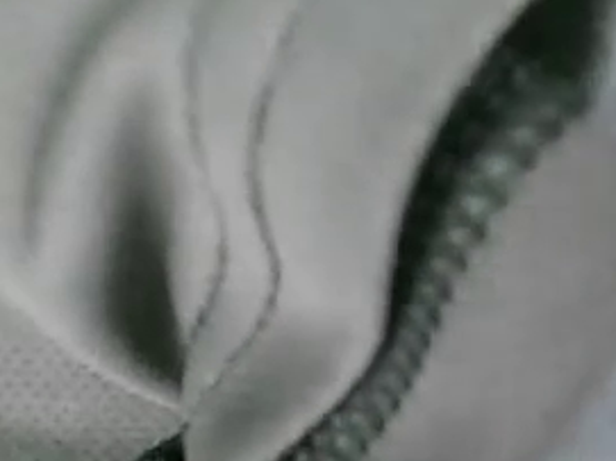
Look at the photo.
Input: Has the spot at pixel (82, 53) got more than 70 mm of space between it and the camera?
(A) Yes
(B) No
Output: (A)
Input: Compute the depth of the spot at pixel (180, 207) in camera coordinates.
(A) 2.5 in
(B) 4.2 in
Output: (B)
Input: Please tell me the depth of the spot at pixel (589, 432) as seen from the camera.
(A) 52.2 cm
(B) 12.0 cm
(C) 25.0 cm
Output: (B)
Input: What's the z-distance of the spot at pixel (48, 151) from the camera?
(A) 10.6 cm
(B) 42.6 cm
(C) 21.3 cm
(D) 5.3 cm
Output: (A)
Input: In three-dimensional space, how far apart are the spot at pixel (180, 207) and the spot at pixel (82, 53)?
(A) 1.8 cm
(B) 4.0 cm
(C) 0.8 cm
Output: (A)
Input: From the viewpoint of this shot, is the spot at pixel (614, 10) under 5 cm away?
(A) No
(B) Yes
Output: (A)
